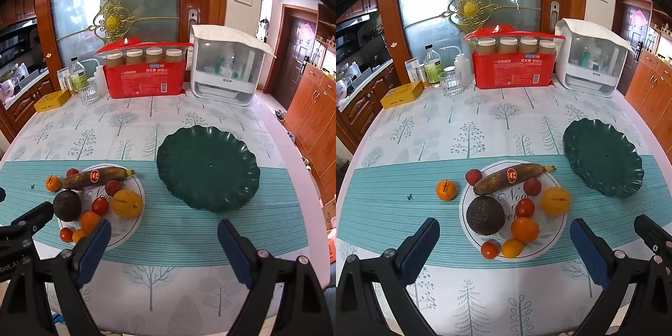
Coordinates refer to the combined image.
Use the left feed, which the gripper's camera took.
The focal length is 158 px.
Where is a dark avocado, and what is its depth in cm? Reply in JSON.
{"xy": [67, 205], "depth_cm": 24.9}
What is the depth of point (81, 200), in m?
0.308
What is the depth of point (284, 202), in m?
0.302
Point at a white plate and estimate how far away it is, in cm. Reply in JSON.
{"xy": [135, 220], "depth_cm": 28.9}
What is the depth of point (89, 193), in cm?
31.7
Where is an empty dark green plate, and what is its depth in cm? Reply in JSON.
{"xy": [208, 168], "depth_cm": 34.7}
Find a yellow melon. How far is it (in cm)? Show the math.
Position in the image: (127, 203)
Edges: (113, 196), (140, 212)
Apparent span = sqrt((140 - 113)^2 + (212 - 196)^2) = 31 px
True span: about 5.5 cm
Distance = focal length * true span / apparent span = 158 * 5.5 / 31 = 28.0 cm
